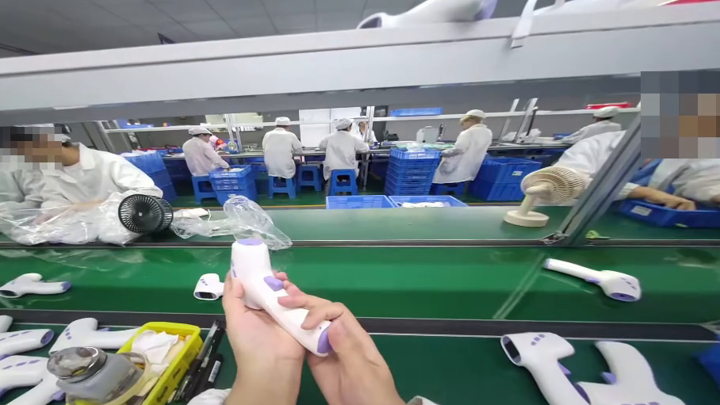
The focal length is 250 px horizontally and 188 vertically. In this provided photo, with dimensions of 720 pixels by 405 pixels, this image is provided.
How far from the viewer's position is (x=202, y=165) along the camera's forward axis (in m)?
3.129

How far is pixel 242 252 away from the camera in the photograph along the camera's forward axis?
22.0 cm

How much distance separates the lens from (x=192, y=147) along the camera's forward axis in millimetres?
2990

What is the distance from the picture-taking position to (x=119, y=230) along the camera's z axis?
62.8 cm

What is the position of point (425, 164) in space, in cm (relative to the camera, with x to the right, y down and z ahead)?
(77.2, -59.7, 354.1)

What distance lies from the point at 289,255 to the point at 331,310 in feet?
1.804

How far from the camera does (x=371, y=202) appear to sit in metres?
1.908

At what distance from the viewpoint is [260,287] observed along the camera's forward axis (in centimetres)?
21.0

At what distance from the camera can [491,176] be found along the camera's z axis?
4119 mm

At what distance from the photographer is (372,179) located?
193.87 inches

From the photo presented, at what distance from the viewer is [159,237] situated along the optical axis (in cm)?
76.1

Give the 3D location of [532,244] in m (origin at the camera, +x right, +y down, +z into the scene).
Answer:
(0.495, 0.177, 0.851)

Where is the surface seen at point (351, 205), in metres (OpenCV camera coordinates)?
(-0.076, 0.035, 1.920)

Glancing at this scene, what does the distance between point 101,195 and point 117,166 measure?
227 mm
